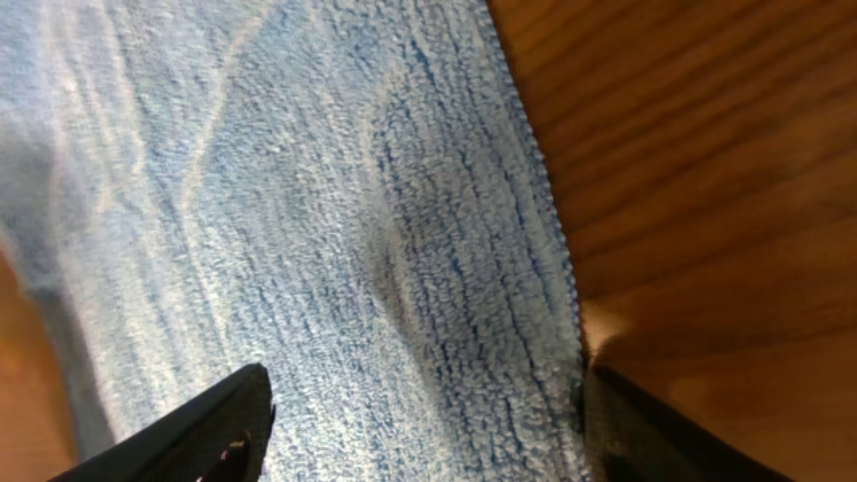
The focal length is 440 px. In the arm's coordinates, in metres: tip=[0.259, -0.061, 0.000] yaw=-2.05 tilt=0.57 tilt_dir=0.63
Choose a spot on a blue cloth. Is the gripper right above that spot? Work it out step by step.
Blue cloth: at (277, 202)
Going straight down, the gripper lands at: (452, 372)
Error right in the image ≈ -0.063 m
Error up in the image ≈ 0.038 m
Image right, in the arm's axes = (cos(yaw), sin(yaw)) = (cos(-2.05), sin(-2.05)) = (-0.461, -0.887)
Image up, in the arm's axes = (-sin(yaw), cos(yaw)) = (0.887, -0.461)
Move = error right × image right + error up × image up = -0.063 × (-0.461, -0.887) + 0.038 × (0.887, -0.461) = (0.063, 0.038) m
New position = tip + move = (0.259, -0.061) + (0.063, 0.038) = (0.322, -0.023) m
Length of the move = √(0.063² + 0.038²) = 0.074 m
Lined up (within 0.02 m)? 0.074 ≥ 0.02, so no
